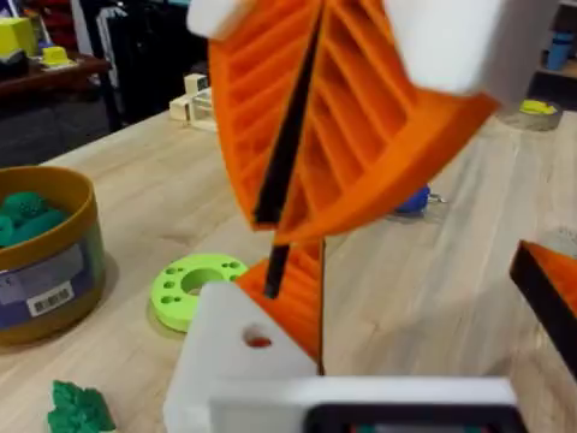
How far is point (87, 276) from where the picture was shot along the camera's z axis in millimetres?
369

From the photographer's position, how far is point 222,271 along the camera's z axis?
406 mm

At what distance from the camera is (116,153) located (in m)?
0.670

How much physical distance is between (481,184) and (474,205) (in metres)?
0.061

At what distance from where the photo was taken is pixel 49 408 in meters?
0.316

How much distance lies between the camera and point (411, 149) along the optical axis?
104 millimetres

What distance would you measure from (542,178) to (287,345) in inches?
24.12

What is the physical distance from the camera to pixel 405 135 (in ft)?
0.340

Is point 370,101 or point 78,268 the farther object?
point 78,268

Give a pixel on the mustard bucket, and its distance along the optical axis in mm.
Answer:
(17, 257), 313 mm

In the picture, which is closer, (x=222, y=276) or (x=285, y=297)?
(x=285, y=297)

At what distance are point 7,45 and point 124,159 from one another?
42.57 inches

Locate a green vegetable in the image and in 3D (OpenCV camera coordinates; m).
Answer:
(81, 410), at (-0.131, 0.124, 0.285)

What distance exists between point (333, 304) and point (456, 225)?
200 mm

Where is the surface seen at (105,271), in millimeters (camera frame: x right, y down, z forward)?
(-166, 50, 408)

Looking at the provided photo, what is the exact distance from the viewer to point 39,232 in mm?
371

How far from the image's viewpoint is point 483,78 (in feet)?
0.288

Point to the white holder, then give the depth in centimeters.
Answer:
[227, 350], 10.3 centimeters

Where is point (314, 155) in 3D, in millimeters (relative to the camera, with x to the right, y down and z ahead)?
(8, -18, 126)

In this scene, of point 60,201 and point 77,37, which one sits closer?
point 60,201
